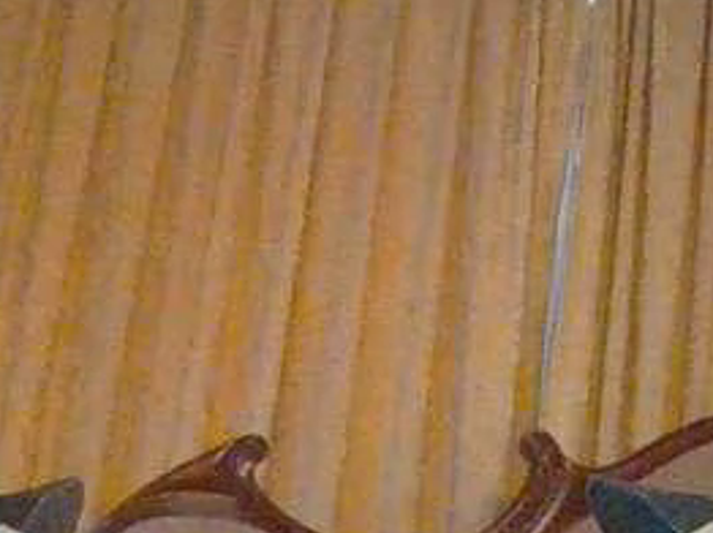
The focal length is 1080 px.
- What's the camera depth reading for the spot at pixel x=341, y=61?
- 2.7 m.
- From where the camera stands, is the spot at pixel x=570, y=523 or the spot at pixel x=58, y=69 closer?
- The spot at pixel x=570, y=523.
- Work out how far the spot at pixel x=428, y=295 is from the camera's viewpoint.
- 2.6 m.
